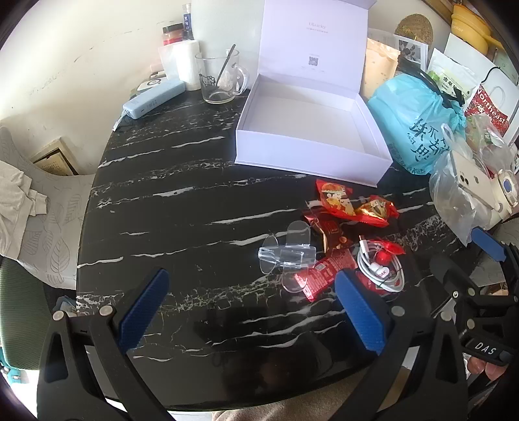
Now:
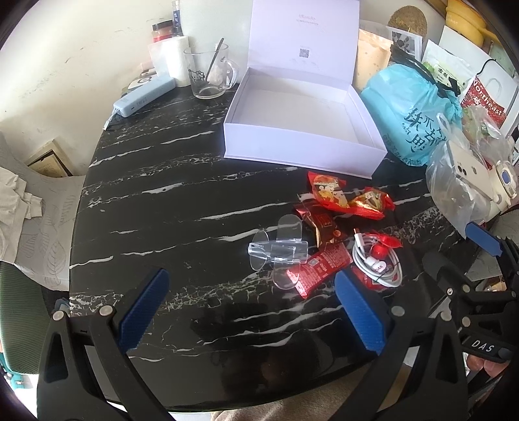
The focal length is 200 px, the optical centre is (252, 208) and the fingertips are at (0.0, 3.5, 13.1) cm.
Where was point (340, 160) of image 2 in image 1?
[347, 169]
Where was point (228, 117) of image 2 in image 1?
[239, 124]
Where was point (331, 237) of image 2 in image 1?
[338, 243]
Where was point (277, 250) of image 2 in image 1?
[286, 254]
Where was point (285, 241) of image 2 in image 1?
[293, 246]
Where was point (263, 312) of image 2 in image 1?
[271, 315]
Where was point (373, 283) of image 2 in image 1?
[376, 288]
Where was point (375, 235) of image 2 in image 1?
[379, 242]
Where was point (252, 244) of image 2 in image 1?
[262, 248]
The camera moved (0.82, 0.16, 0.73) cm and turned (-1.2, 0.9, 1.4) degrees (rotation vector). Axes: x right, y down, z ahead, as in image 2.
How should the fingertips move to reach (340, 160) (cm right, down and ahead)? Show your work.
Match in image 1: (347, 169)
Lens distortion: small
With the camera's turn undone = (347, 169) rotated by (1.2, -0.9, -1.4) degrees = (343, 163)
Shift in x = 343 - 340 = 3 px, too small to triangulate
Estimated depth ≈ 24.9 cm
Right of the camera ≈ 11.9 cm
Down from the camera ≈ -6.5 cm
From the fingertips = (right, down, depth) - fingertips = (11.9, -6.5, 24.9) - (0.0, 3.5, 13.1) = (11.9, -10.0, 11.8) cm
Would closing now pinch that exact spot? no
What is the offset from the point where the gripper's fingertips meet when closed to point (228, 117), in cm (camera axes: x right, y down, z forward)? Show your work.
Match in image 1: (239, 124)
Lens distortion: small
With the camera's turn undone = (239, 124) rotated by (1.2, -0.9, -1.4) degrees = (234, 119)
Shift in x = 234 - 228 = 6 px, too small to triangulate
Estimated depth ≈ 24.0 cm
Right of the camera ≈ -3.2 cm
Down from the camera ≈ -11.9 cm
From the fingertips = (right, down, depth) - fingertips = (-3.2, -11.9, 24.0) - (0.0, 3.5, 13.1) = (-3.2, -15.4, 10.9) cm
Would closing now pinch that exact spot? no
